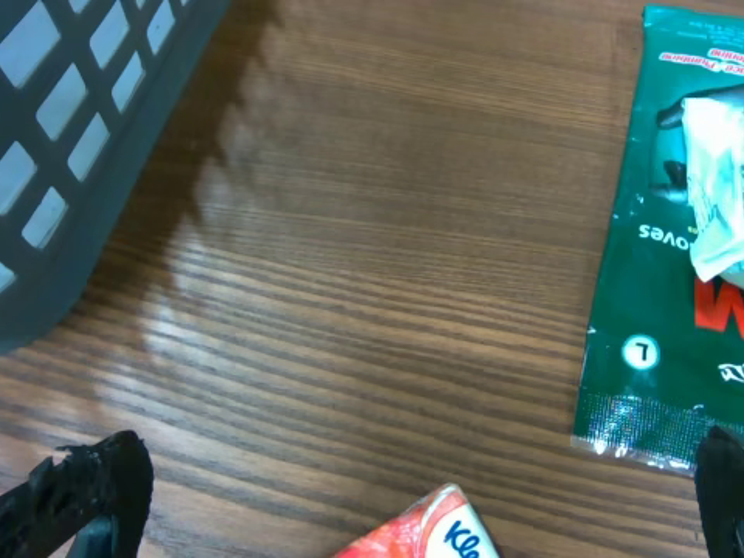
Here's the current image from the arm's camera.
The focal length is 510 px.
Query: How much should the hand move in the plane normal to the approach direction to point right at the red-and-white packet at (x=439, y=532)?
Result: 2 millimetres right, 76 millimetres down
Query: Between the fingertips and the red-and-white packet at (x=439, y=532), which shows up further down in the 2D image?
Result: The red-and-white packet at (x=439, y=532)
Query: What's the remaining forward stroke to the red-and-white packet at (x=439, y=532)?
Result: Roughly 42 millimetres
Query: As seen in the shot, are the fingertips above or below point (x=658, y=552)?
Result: Above
